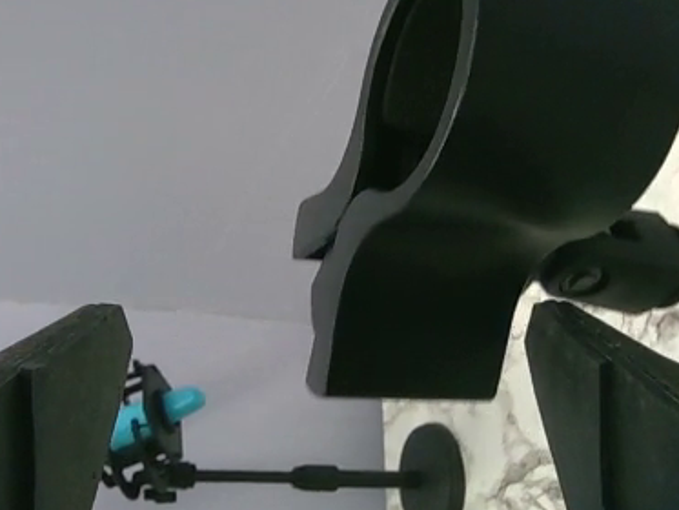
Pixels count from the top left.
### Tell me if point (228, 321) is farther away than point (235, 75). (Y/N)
Y

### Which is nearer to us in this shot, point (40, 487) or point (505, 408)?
point (40, 487)

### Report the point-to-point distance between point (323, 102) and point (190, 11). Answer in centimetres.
11.5 centimetres

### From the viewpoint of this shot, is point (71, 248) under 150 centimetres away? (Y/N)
Y

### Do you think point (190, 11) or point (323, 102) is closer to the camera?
point (190, 11)

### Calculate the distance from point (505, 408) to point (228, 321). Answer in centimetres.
37.7 centimetres

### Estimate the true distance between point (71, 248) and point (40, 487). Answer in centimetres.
60.6 centimetres

